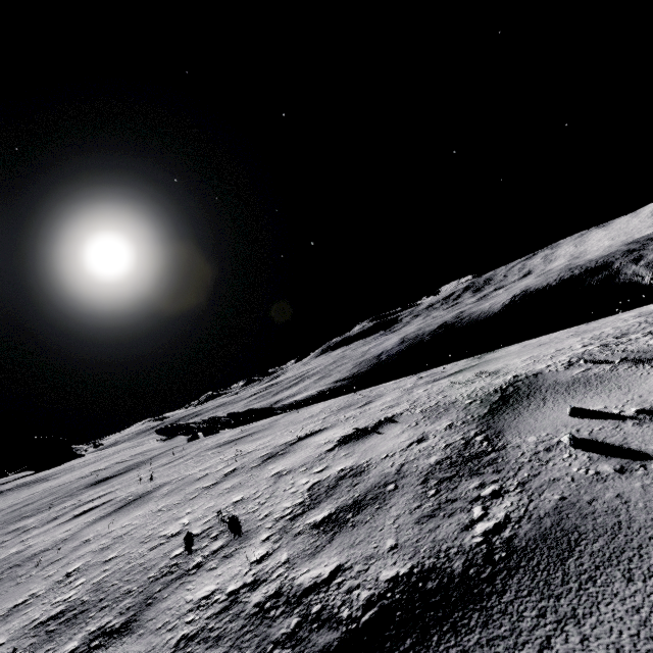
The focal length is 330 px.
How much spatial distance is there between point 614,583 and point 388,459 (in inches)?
50.3

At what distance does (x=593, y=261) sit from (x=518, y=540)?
102144 millimetres

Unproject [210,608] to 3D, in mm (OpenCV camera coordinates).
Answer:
(-441, 1074, 1243)

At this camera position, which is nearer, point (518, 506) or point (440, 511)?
point (518, 506)

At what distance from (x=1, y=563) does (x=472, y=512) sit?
15.7ft

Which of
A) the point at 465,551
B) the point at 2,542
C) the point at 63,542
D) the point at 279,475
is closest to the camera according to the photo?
the point at 465,551

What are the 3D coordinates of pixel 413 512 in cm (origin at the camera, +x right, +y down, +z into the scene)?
(35, 75, 132)

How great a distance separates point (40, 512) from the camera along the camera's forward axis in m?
6.53

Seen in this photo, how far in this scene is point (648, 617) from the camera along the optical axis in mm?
645

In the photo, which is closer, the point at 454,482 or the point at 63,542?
the point at 454,482

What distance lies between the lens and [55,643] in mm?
1447

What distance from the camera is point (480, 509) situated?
1.17 metres

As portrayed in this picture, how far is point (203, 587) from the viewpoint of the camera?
1.41 meters

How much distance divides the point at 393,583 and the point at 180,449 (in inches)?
335

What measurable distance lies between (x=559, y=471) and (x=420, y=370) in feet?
260

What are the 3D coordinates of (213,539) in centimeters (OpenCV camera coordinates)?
(-64, 121, 185)

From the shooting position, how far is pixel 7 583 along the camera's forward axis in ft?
8.59

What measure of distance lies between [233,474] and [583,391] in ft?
9.34

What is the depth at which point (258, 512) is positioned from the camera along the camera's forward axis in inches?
77.4

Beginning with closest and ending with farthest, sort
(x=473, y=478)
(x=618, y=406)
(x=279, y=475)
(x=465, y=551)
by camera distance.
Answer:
(x=465, y=551)
(x=473, y=478)
(x=618, y=406)
(x=279, y=475)

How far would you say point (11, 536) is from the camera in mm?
4852

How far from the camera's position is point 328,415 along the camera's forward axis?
16.9ft

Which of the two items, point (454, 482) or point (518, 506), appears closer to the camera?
point (518, 506)
